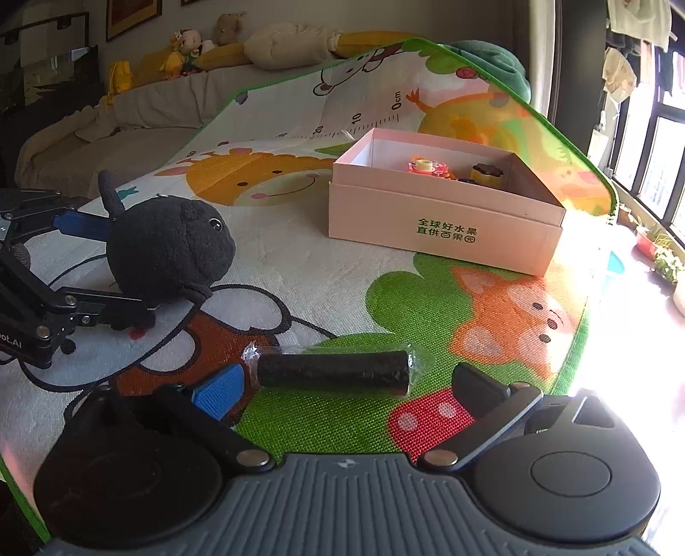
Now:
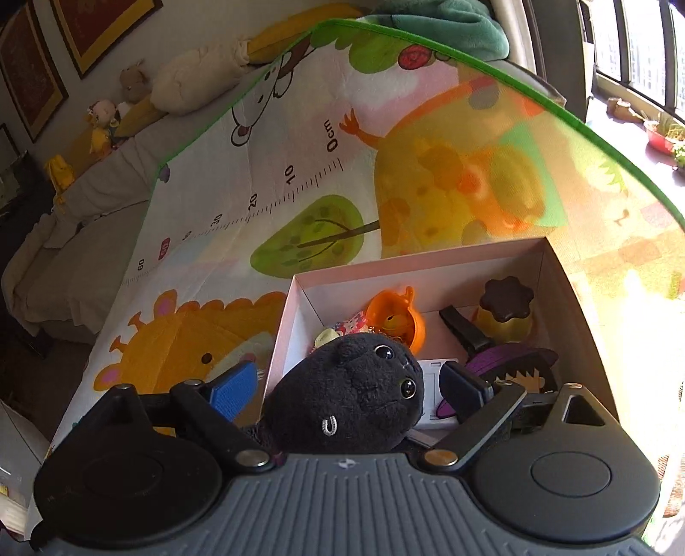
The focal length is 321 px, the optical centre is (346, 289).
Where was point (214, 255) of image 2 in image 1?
[282, 145]
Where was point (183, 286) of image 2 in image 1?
[256, 148]
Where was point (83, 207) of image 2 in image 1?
[129, 114]
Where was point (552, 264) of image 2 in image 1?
[515, 162]
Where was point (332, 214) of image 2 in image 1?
hidden
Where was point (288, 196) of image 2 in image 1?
[350, 130]
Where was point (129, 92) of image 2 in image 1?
[221, 33]
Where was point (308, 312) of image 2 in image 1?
[373, 150]
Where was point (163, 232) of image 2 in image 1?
[224, 136]
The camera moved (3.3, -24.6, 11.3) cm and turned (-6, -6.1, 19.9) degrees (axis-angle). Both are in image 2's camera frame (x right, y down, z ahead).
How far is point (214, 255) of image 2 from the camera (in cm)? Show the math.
In image 1: (282, 145)
Lens distortion: too large to triangulate
Depth ≈ 45.5 cm
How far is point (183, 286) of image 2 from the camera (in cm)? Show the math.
In image 1: (256, 148)
Lens distortion: too large to triangulate
Depth ≈ 41.1 cm
